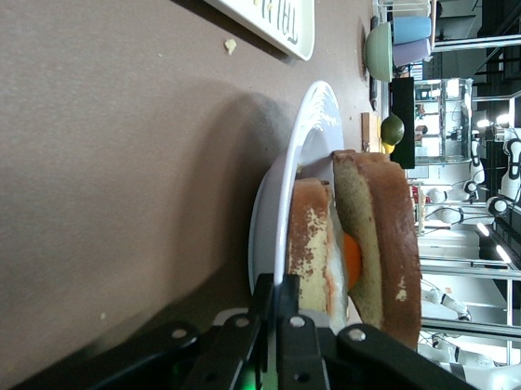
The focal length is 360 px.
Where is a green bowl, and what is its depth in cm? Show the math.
Location: (379, 42)
Opposite edges: (378, 26), (378, 79)
Apparent size = 79 - 26 = 53 px
Real size ≈ 11.6 cm
Distance from the camera = focal length * real size / apparent size = 360 * 11.6 / 53 = 78.8 cm
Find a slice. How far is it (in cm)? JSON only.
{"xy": [375, 211], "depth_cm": 17.5}
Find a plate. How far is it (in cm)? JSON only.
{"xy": [267, 253], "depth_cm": 17.5}
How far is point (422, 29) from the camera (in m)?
1.061
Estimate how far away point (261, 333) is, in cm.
12.6
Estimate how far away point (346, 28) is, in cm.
58.6
